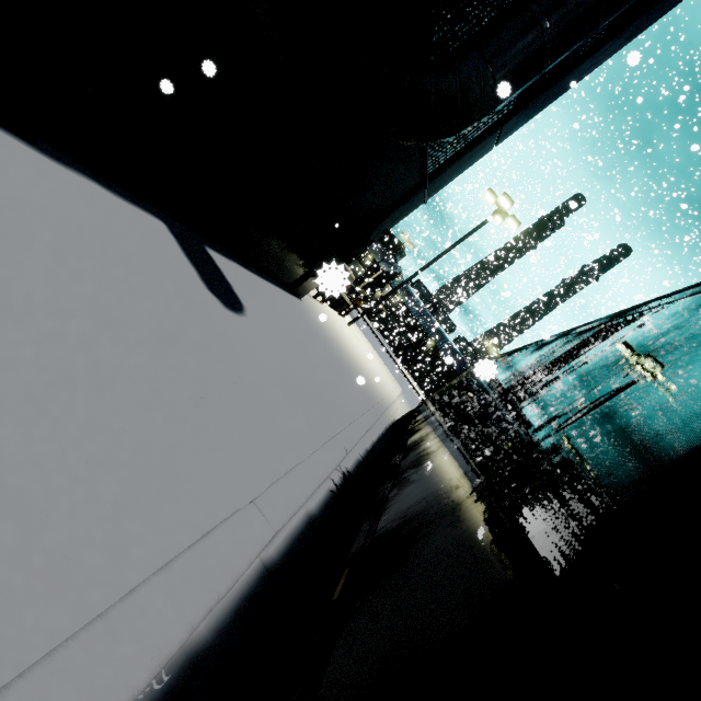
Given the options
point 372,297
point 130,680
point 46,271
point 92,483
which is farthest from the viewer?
point 372,297

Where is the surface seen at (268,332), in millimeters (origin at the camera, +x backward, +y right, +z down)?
(-6301, -1467, -325)

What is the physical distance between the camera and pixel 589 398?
70.1 inches

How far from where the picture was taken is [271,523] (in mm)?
2953

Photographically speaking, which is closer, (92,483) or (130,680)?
(130,680)

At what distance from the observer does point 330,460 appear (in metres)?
4.88

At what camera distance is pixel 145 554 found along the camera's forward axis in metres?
1.92

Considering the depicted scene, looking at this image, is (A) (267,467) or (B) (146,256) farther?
(B) (146,256)

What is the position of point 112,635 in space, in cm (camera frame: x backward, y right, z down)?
(-154, -105, 126)

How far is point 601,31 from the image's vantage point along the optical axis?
878 centimetres

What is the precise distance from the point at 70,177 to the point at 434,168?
28.0 ft

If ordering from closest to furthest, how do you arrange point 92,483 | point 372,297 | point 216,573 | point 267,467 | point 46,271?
point 92,483, point 216,573, point 46,271, point 267,467, point 372,297

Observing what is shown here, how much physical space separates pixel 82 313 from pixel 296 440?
8.66ft

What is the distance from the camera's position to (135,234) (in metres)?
4.21

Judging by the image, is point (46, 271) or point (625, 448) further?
point (46, 271)

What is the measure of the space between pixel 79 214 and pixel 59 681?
376 centimetres

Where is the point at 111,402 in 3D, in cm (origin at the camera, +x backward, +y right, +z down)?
(-236, -161, 35)

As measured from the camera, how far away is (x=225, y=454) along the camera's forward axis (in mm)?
3035

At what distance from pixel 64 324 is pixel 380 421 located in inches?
368

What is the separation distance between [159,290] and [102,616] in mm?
3085

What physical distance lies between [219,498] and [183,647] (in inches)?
34.8

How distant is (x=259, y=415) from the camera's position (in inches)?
158

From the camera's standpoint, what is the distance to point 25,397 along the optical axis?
75.2 inches
